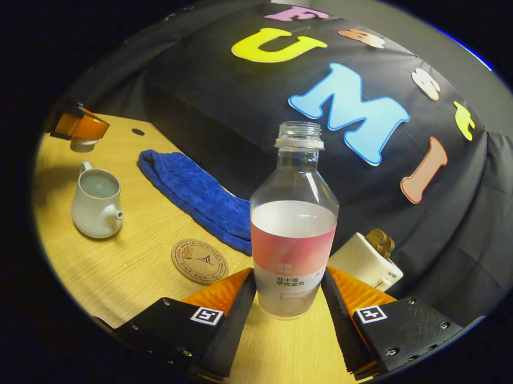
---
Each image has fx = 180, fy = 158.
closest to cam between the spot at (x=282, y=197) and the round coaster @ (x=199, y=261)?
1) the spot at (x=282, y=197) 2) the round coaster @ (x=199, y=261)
1
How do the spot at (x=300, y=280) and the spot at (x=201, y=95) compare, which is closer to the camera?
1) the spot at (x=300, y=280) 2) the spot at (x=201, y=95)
1
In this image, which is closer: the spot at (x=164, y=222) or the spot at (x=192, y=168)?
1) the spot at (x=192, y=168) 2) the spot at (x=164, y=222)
2
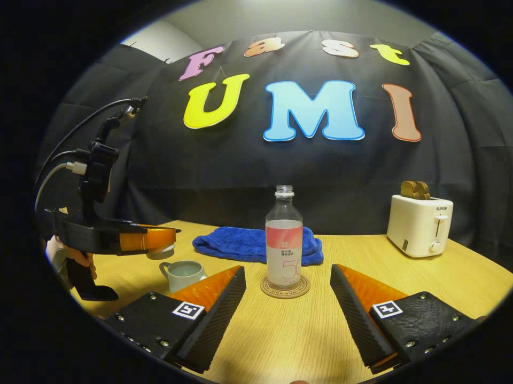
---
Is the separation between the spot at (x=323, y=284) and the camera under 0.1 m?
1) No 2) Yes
1
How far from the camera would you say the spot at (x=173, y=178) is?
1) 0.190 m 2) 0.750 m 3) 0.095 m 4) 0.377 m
2
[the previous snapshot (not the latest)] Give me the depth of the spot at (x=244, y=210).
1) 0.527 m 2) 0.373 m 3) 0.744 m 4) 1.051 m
2
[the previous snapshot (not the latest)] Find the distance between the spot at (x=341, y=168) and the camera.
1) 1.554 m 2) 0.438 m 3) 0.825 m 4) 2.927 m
2
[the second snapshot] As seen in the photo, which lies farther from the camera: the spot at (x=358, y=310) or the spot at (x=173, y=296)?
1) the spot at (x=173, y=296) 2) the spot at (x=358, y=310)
1
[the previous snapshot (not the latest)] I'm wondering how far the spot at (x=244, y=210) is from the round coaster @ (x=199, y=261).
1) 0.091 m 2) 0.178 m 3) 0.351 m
2
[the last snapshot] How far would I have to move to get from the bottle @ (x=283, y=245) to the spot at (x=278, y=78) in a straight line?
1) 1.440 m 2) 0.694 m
2
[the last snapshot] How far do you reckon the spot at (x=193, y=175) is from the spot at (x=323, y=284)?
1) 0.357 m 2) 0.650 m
2
